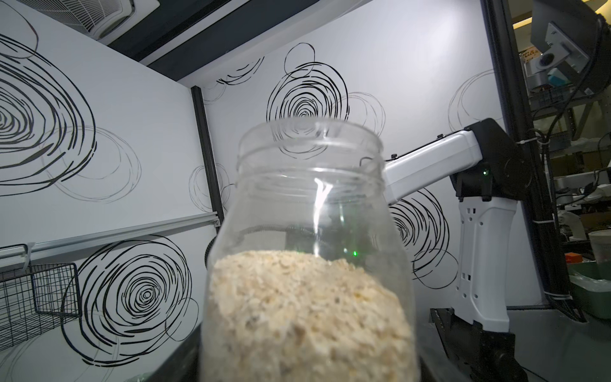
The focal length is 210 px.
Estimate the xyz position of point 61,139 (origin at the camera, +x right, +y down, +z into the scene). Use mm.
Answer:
(-580, -122, 511)

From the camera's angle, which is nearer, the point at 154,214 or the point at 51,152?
the point at 51,152

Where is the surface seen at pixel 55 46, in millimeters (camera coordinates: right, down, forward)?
(-612, -339, 526)

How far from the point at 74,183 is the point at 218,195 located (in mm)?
435

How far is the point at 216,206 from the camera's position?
35.33 inches

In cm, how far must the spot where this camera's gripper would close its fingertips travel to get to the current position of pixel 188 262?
80.4

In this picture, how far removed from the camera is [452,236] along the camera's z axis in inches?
25.05

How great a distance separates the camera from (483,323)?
326 mm

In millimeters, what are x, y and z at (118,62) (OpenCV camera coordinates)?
(-570, -376, 656)

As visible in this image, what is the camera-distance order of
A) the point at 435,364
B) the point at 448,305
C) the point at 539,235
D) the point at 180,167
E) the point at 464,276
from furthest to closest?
the point at 180,167 → the point at 448,305 → the point at 539,235 → the point at 464,276 → the point at 435,364

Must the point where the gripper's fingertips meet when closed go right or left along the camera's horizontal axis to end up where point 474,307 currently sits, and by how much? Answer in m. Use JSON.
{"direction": "right", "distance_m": 0.275}

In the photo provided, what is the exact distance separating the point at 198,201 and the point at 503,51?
105.2 centimetres

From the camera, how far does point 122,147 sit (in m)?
0.627

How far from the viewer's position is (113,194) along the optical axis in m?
0.588

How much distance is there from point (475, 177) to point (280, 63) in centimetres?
71.9

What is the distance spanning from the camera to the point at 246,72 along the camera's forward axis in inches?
33.52

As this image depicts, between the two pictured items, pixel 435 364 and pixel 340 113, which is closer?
pixel 435 364

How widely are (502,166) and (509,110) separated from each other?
0.353m

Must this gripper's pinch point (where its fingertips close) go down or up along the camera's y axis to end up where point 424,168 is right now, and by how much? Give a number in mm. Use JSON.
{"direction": "up", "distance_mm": 87}

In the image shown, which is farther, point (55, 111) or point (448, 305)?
point (448, 305)

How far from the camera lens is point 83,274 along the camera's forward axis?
0.508 m

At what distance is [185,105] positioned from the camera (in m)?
0.873

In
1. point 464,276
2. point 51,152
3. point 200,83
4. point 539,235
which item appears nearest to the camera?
point 464,276

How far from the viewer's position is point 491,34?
1.874ft

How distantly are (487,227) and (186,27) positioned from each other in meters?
1.494

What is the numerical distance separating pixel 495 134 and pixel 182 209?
2.873 feet

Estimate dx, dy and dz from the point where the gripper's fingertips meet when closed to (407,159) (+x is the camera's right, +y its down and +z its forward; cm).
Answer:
(16.4, -10.0, 24.2)
